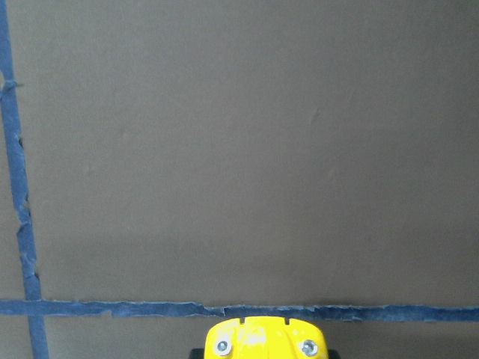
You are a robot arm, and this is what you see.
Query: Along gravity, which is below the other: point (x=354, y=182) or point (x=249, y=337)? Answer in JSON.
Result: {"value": "point (x=354, y=182)"}
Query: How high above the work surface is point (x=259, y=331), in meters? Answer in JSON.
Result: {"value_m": 0.064}
